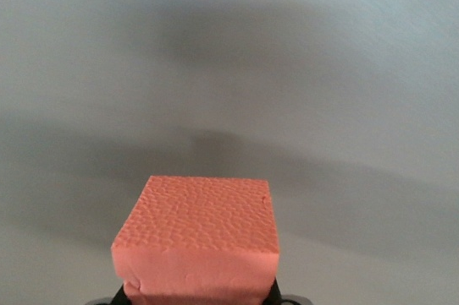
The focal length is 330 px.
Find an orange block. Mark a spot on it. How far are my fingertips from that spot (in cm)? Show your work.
Where the fingertips would meet: at (203, 277), depth ≈ 16.4 cm
Orange block: at (195, 249), depth ≈ 10.9 cm
Ahead = object depth - fingertip depth = 10.9 - 16.4 = -5.5 cm
Right of the fingertips ≈ 0.1 cm
Down from the fingertips ≈ -2.9 cm
Total distance = sqrt(ahead^2 + right^2 + down^2) = sqrt((-5.5)^2 + 0.1^2 + (-2.9)^2) = 6.2 cm
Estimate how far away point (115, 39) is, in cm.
21.5
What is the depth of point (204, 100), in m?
0.220
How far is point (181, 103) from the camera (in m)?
0.224
